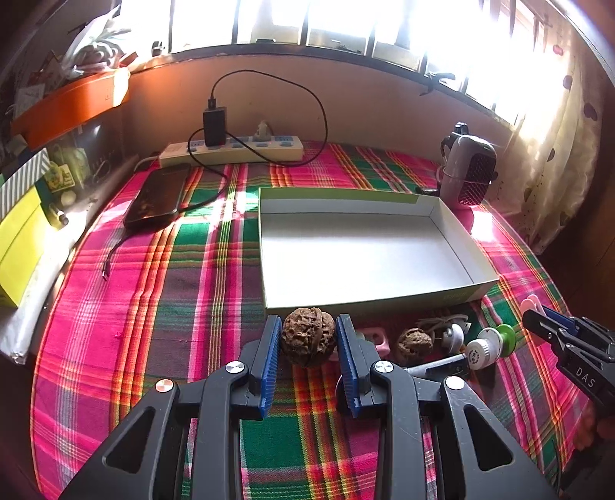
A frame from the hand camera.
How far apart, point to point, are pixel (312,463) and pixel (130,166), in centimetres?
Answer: roughly 55.1 centimeters
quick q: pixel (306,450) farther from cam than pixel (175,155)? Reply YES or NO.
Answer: NO
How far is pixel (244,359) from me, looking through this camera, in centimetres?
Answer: roughly 8.3 centimeters
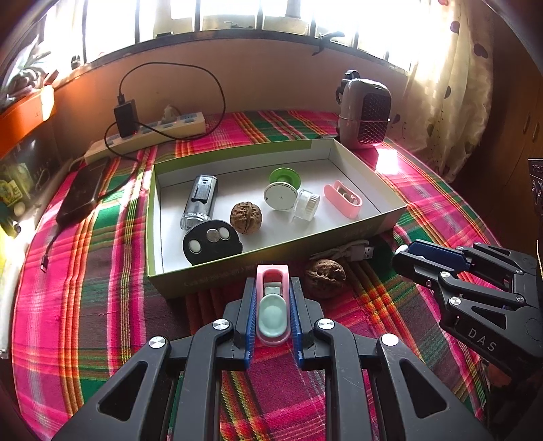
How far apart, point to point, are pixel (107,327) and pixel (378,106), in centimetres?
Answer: roughly 45.8 centimeters
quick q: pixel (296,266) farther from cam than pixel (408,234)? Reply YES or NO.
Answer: NO
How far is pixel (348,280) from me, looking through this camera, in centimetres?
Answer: roughly 16.4 centimeters
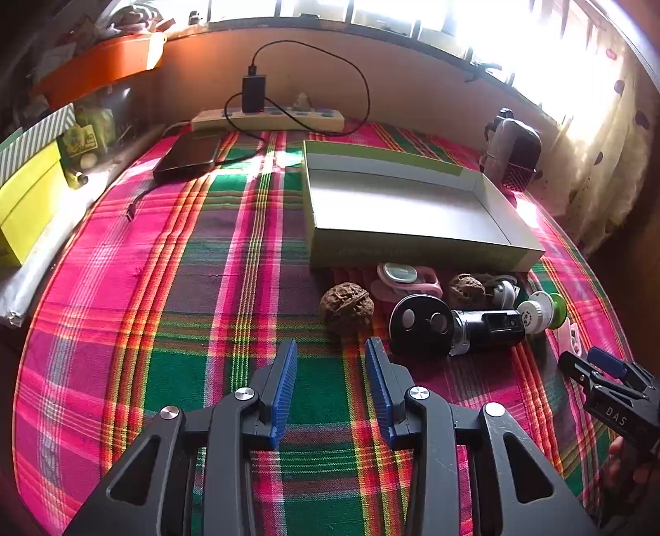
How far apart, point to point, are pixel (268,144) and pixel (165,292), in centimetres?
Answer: roughly 25.4 centimeters
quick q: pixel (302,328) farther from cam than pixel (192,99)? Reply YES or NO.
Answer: NO
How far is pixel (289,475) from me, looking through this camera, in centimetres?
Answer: roughly 9.3 centimeters
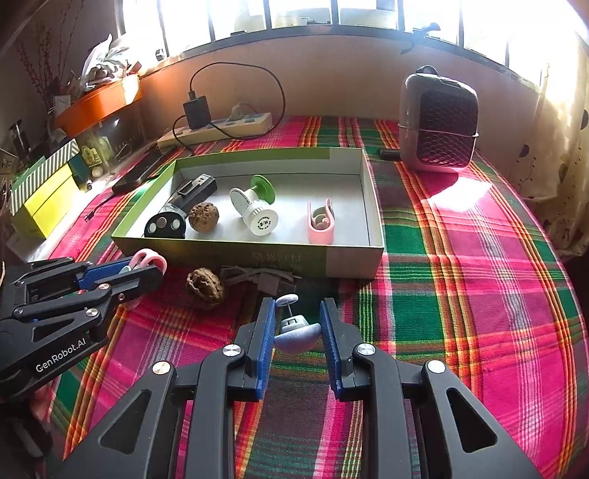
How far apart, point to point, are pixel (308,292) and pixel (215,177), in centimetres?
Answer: roughly 20.6 centimeters
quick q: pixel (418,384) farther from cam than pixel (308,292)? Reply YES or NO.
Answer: NO
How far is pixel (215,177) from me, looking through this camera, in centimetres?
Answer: roughly 28.6 centimeters
